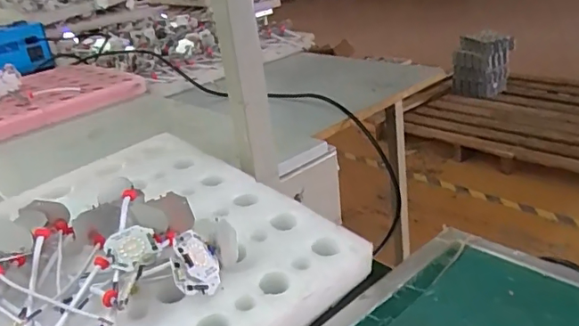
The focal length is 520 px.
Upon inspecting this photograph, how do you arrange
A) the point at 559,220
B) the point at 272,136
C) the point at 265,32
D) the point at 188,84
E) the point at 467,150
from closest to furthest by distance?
the point at 272,136
the point at 188,84
the point at 265,32
the point at 559,220
the point at 467,150

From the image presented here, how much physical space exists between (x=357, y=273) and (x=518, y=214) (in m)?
1.676

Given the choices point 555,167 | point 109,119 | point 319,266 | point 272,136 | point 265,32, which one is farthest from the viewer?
point 555,167

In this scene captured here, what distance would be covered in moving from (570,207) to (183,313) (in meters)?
1.921

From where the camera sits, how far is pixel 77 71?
1.307m

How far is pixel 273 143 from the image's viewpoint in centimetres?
70.9

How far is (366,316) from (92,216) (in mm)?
283

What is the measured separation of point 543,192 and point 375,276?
1.826m

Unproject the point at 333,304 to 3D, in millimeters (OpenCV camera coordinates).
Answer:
(41, 130, 480)

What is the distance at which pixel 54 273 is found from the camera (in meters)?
0.488

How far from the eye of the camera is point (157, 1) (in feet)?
7.880

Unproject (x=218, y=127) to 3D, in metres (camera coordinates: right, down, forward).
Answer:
(-0.121, -0.060, 0.890)

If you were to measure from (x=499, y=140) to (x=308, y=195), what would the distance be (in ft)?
6.008

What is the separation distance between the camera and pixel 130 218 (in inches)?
20.65

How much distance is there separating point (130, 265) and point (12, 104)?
766mm

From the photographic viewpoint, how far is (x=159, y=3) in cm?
243.8

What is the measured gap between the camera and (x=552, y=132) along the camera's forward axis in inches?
91.86

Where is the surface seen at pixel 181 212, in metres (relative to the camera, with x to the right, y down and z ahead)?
(-0.113, 0.052, 0.543)

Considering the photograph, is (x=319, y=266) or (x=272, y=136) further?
(x=272, y=136)

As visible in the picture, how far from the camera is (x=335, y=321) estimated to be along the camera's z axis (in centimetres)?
46.4

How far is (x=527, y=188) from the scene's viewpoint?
213.2cm

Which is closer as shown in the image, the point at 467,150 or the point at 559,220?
the point at 559,220

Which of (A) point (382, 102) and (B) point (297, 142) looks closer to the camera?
(B) point (297, 142)
